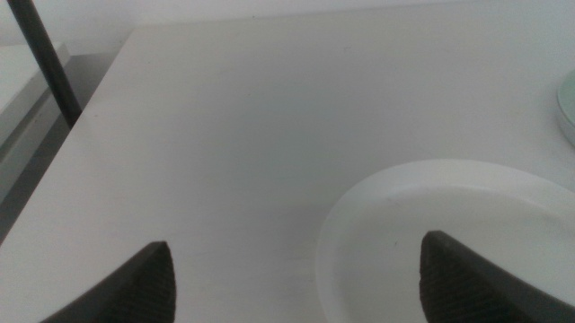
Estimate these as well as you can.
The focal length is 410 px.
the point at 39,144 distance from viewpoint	0.454 metres
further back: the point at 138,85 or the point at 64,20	the point at 64,20
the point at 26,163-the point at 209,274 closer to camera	the point at 209,274
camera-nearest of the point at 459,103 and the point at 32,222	the point at 32,222
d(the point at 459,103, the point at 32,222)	0.379 metres
